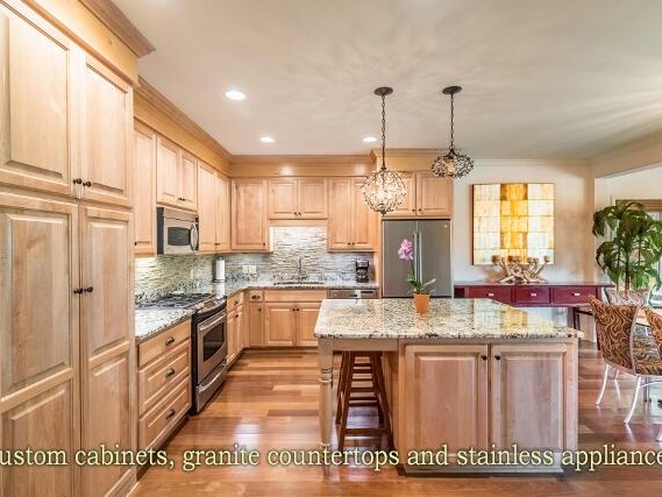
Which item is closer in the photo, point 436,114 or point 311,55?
point 311,55

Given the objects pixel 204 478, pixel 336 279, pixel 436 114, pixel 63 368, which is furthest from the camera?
pixel 336 279

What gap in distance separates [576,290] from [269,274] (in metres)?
4.19

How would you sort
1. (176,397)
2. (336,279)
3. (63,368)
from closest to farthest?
(63,368) < (176,397) < (336,279)

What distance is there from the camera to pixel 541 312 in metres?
4.89

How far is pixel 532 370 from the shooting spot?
2.02 m

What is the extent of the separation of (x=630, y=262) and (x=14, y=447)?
5.80m

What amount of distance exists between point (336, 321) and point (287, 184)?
2865 mm

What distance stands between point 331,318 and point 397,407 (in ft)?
2.33

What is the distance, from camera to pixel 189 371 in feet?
9.15

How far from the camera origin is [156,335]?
2217 mm

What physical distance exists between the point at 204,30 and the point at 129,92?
54cm

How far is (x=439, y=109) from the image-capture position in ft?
9.88

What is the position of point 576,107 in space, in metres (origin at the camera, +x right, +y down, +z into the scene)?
(2.16, -1.24, 2.98)

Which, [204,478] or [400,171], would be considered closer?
[204,478]

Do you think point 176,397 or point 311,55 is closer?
point 311,55

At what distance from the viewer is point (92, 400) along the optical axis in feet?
5.27

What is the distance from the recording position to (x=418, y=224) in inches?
169

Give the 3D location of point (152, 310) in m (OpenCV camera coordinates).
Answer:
(-1.44, 0.50, 2.77)

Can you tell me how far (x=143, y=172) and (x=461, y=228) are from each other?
4.05m

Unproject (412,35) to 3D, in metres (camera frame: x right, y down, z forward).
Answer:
(0.46, -1.21, 1.93)

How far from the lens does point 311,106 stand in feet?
9.62

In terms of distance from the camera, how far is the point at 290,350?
179 inches
